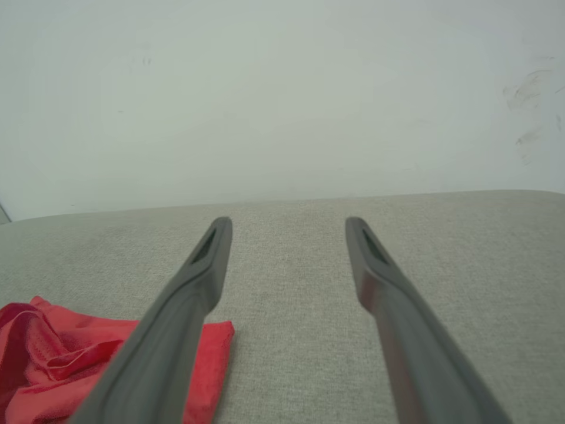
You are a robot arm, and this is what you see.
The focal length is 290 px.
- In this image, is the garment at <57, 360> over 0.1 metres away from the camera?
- yes
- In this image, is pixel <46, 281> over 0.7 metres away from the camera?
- no
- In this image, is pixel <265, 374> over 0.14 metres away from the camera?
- yes
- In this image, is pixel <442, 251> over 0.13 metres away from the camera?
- yes
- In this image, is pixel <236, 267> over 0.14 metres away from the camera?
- yes
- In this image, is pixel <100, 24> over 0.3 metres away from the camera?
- yes
